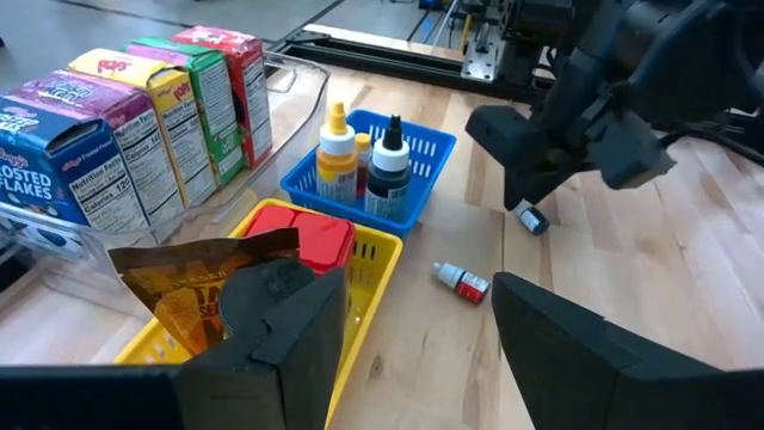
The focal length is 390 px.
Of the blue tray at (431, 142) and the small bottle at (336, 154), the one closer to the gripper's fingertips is the small bottle.
